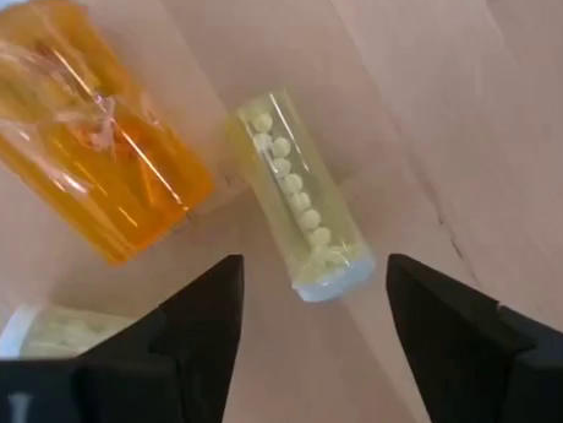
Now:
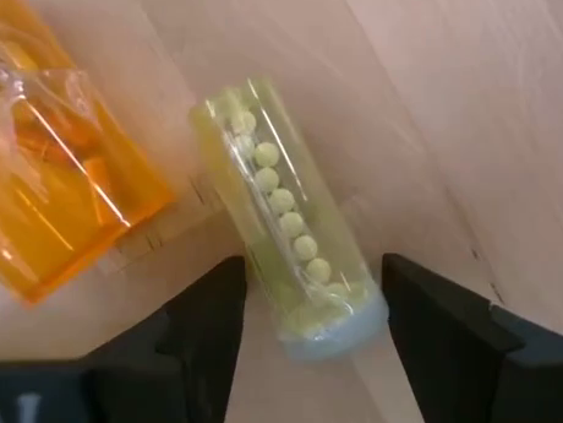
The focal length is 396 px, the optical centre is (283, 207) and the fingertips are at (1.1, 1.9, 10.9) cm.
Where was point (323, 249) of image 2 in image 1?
[325, 220]
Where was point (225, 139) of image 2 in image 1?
[250, 136]
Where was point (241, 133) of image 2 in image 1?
[261, 130]
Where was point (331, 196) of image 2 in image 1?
[331, 178]
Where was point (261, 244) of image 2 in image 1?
[281, 214]
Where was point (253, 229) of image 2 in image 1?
[275, 203]
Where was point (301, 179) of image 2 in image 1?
[309, 165]
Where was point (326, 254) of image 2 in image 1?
[327, 223]
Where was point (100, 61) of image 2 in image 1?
[142, 65]
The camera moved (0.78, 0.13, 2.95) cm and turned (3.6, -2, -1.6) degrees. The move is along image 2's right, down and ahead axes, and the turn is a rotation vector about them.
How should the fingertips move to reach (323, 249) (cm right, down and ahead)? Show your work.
Match in image 1: (325, 220)
Lens distortion: small
With the camera's turn undone = (325, 220) rotated by (-3.6, 2, 1.6) degrees = (339, 246)
Disparity in x = 339 − 323 = 16 px
Pixels from centre = 339 − 283 = 56 px
Depth = (focal length × move right − pixels from centre × move ahead) ÷ disparity = (396 × 0.78 − 56 × 2.95) ÷ 16 = (308.88 − 165.2) ÷ 16 = 143.68 ÷ 16 = 9.0 cm
Right of the camera = (x − centre x) × depth ÷ focal length = (323 − 283) × 9.0 ÷ 396 = 0.9 cm
Down from the camera = (y − centre y) × depth ÷ focal length = (249 − 207) × 9.0 ÷ 396 = 1.0 cm
Offset = (right, down, depth) − fingertips = (0.9, 1.0, 9.0) − (1.1, 1.9, 10.9) = (-0.2, -0.9, -1.9) cm
Between the fingers? maybe
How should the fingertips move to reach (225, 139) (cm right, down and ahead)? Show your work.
Match in image 1: (250, 136)
Lens distortion: small
With the camera's turn undone = (250, 136) rotated by (-3.6, 2, 1.6) degrees = (266, 161)
Disparity in x = 266 − 225 = 41 px
Pixels from centre = 266 − 283 = -17 px
Depth = (focal length × move right − pixels from centre × move ahead) ÷ disparity = (396 × 0.78 − (-17) × 2.95) ÷ 41 = (308.88 − (-50.15)) ÷ 41 = 359.03 ÷ 41 = 8.8 cm
Right of the camera = (x − centre x) × depth ÷ focal length = (225 − 283) × 8.8 ÷ 396 = -1.3 cm
Down from the camera = (y − centre y) × depth ÷ focal length = (139 − 207) × 8.8 ÷ 396 = -1.5 cm
Offset = (right, down, depth) − fingertips = (-1.3, -1.5, 8.8) − (1.1, 1.9, 10.9) = (-2.4, -3.4, -2.1) cm
Between the fingers? no
